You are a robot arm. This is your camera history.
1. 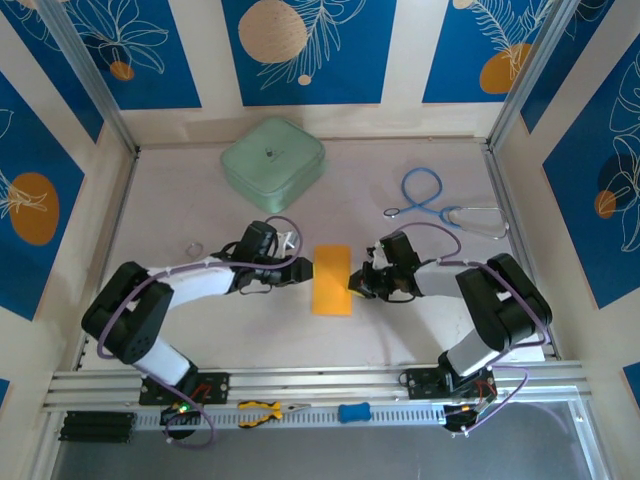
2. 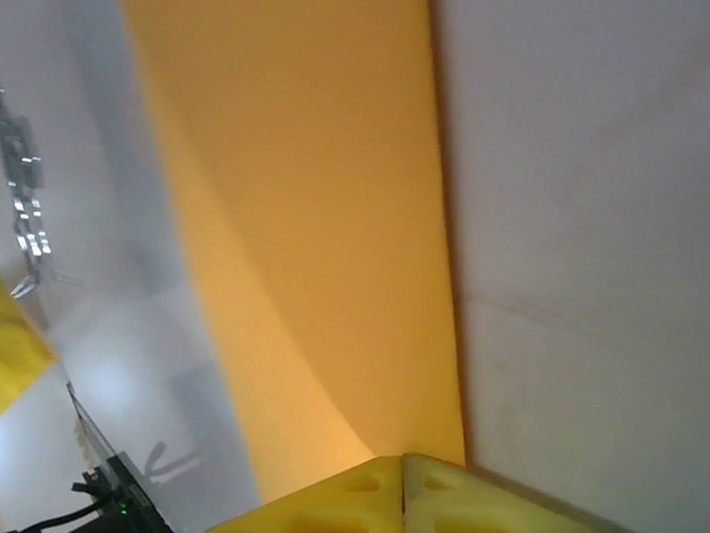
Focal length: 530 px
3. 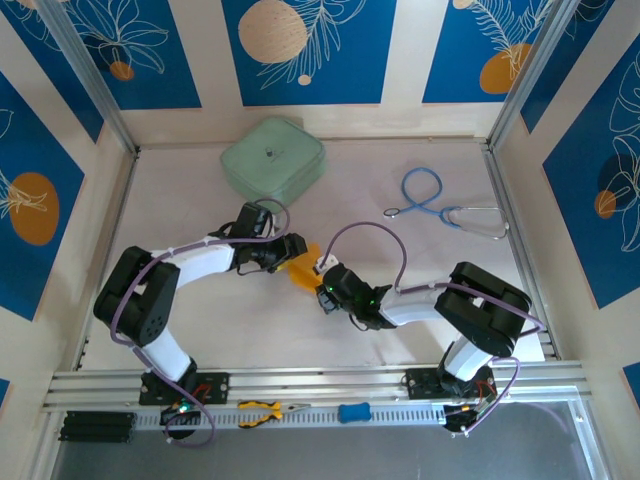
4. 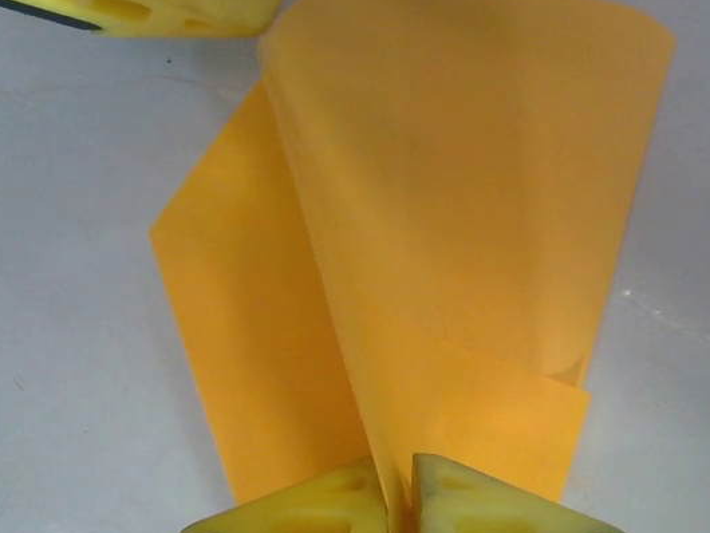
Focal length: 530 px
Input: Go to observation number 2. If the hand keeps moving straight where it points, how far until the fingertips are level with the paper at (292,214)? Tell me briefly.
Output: It's 24 millimetres.
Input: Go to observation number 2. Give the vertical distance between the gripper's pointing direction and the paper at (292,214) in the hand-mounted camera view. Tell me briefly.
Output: Just 42 millimetres up.
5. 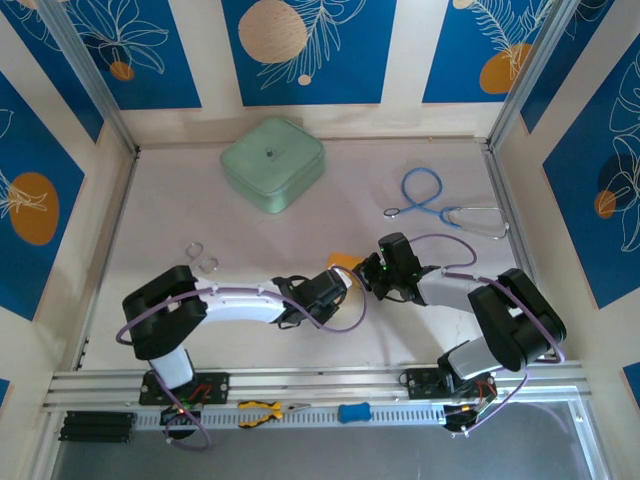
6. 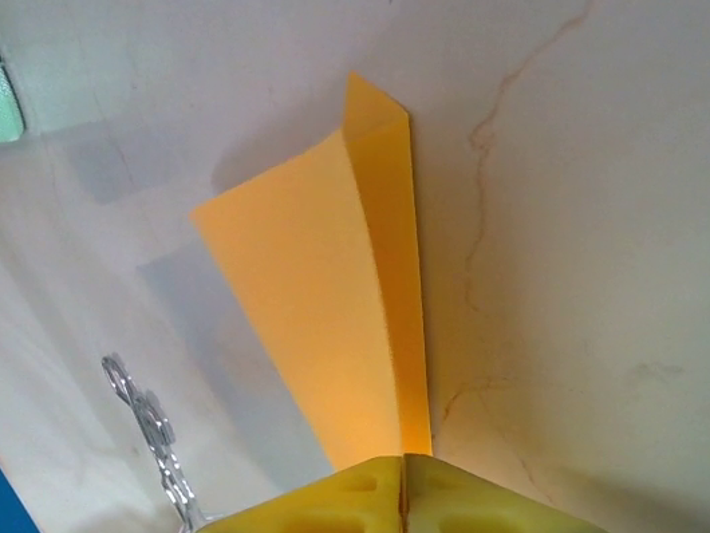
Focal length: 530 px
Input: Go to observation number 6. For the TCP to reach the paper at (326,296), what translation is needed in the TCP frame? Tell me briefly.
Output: Should be 18 millimetres left, 16 millimetres up and 42 millimetres forward.
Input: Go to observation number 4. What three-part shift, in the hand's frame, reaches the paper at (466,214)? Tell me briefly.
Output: You'd move 15 millimetres right, 34 millimetres up and 50 millimetres forward.
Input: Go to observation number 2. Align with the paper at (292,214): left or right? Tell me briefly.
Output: The paper at (292,214)? left.
